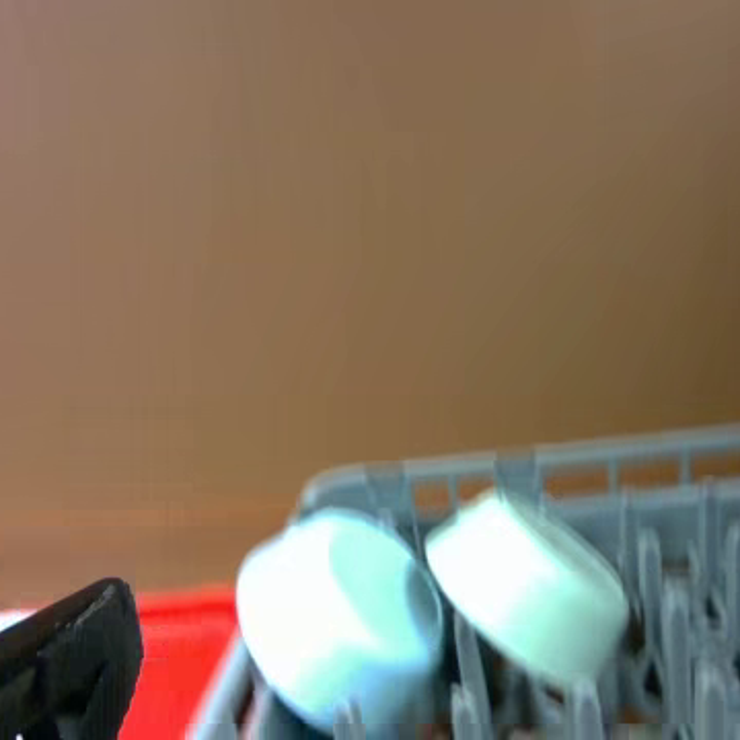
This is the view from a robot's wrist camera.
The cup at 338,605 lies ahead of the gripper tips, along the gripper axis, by 17.6 cm.
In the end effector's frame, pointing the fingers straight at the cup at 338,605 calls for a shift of 6.0 cm left and 17.0 cm down.
